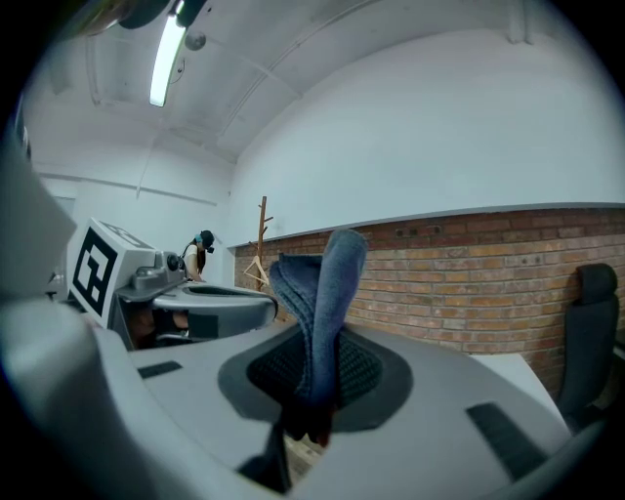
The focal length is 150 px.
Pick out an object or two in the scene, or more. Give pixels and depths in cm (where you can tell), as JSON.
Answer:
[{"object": "person", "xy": [202, 253]}, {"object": "cloth", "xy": [327, 293], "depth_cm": 9.7}]

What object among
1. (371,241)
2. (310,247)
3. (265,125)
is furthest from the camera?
(265,125)

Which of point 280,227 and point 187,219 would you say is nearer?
point 280,227

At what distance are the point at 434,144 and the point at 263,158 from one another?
175.8cm

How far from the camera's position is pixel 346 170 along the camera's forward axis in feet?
2.72

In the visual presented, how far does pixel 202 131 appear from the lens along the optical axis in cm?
165.9

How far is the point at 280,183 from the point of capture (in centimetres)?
127.2

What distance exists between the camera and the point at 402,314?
2.262 ft

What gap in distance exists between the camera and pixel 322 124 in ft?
3.28

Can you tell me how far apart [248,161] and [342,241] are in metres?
2.51

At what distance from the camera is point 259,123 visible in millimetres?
1715

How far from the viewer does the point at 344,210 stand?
2.693ft

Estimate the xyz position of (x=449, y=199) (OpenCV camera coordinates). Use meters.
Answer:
(0.565, -0.211, 0.480)

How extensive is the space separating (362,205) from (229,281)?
2314 mm

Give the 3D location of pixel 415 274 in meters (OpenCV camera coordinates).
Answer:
(0.514, 0.132, 0.674)

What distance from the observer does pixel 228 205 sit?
7.507 ft

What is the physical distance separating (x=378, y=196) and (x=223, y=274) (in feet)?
7.89

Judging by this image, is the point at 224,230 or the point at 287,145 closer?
the point at 287,145
